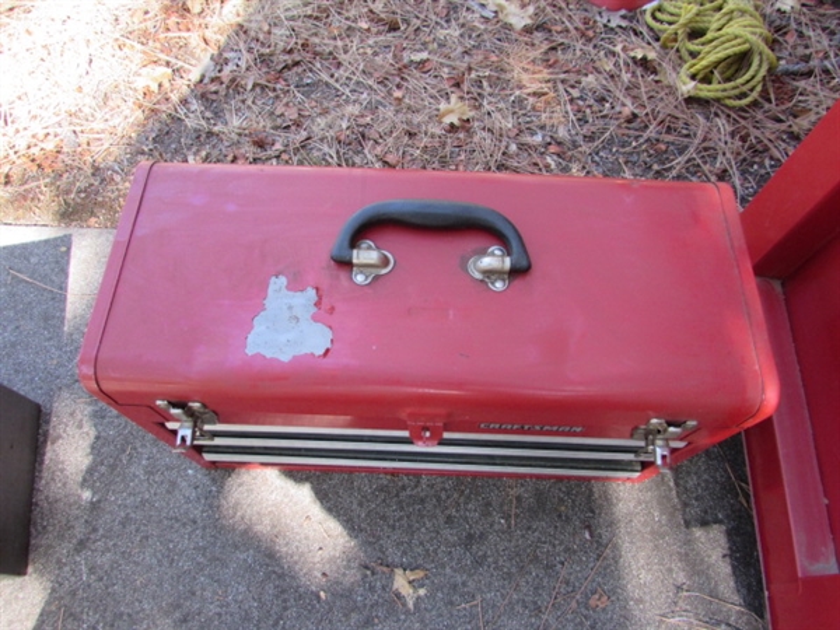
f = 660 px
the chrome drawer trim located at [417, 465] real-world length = 43.1 cm.
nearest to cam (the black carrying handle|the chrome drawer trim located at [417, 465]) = The black carrying handle.
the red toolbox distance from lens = 48.7 cm.
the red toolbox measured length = 50.3 cm.
